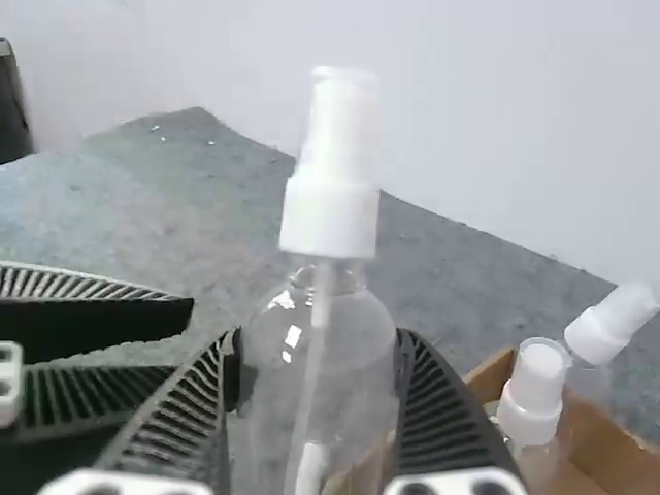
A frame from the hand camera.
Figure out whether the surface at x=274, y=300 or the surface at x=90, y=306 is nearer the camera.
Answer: The surface at x=274, y=300
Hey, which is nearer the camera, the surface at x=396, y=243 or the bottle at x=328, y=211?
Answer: The bottle at x=328, y=211
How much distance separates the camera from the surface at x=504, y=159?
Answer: 534 mm
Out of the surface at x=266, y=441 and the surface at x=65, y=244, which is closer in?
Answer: The surface at x=266, y=441
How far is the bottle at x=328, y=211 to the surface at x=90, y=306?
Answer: 90 mm
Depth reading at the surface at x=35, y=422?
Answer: 105 mm
